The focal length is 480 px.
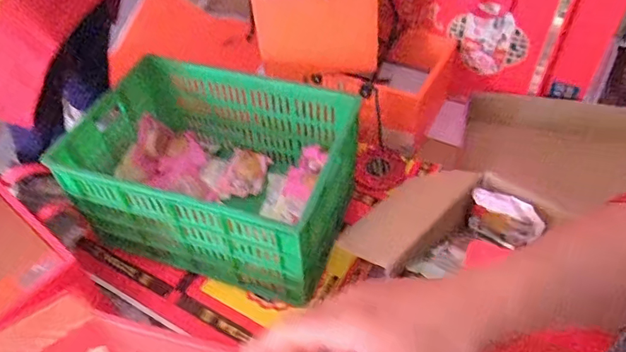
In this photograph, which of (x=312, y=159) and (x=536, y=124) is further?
(x=536, y=124)

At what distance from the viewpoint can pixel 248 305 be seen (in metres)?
0.897

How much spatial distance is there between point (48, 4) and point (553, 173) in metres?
1.180

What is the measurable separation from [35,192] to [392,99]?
78.3 centimetres

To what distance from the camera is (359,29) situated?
100.4 centimetres

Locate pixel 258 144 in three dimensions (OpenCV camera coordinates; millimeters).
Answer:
(-126, -72, 1104)

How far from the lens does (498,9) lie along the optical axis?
107.8cm

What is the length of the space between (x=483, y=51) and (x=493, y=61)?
38 millimetres

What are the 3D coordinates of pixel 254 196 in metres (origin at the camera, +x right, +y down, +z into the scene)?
(-0.131, 0.046, 1.072)

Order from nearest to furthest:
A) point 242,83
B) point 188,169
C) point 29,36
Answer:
point 29,36, point 242,83, point 188,169

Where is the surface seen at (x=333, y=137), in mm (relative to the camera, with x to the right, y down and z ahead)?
(43, -82, 1009)

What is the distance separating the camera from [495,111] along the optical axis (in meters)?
1.211

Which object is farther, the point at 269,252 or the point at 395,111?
the point at 395,111

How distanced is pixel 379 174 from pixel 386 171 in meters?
0.019

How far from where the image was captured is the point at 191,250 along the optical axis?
0.891 meters

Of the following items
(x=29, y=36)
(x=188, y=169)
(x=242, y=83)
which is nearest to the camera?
(x=29, y=36)

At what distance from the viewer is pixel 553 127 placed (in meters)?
1.176

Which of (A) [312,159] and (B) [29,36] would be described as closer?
(B) [29,36]

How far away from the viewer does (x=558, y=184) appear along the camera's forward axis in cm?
122.2

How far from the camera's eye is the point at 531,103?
117.5 cm

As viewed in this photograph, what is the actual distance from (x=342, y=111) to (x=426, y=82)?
1.341ft

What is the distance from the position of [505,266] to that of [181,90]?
74.4cm

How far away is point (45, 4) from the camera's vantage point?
2.624 ft
